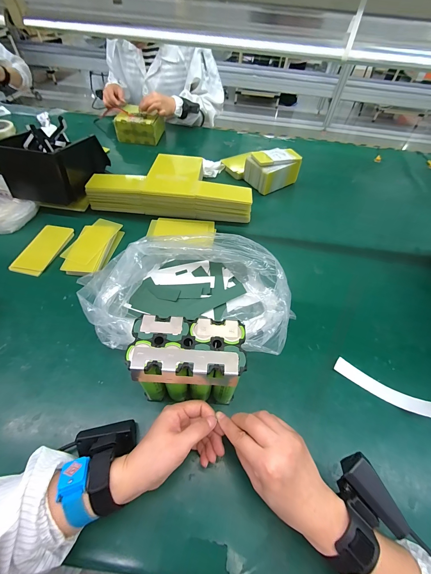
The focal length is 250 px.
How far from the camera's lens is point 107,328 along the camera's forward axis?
0.385 meters

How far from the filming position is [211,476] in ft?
1.073

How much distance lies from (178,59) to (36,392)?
1.099 meters

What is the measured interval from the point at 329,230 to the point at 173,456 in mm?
618

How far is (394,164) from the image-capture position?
88.1 centimetres

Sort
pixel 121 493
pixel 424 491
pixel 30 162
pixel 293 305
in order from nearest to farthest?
pixel 121 493 → pixel 424 491 → pixel 293 305 → pixel 30 162

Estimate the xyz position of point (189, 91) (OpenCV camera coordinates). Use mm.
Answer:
(-96, -726, 913)

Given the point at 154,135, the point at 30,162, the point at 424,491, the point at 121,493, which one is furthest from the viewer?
the point at 154,135

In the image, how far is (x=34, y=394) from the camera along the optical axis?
0.373 metres

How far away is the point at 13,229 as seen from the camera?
58.4cm

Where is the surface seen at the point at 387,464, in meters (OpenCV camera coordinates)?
(0.238, 0.247, 0.341)

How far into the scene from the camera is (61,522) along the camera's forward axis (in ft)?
0.809

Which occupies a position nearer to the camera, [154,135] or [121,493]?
[121,493]

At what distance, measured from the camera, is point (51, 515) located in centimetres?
24.6

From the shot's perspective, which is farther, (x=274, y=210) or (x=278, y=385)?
(x=274, y=210)

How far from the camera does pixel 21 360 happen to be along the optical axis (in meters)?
0.404

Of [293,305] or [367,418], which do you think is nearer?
[367,418]

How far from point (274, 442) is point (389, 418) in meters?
0.234

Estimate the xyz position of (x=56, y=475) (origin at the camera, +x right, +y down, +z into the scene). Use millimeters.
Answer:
(-172, 204, 265)

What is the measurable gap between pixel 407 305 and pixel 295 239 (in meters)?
0.282

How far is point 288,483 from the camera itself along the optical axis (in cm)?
24.8

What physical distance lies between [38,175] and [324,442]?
81.9 centimetres

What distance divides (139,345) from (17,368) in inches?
10.25
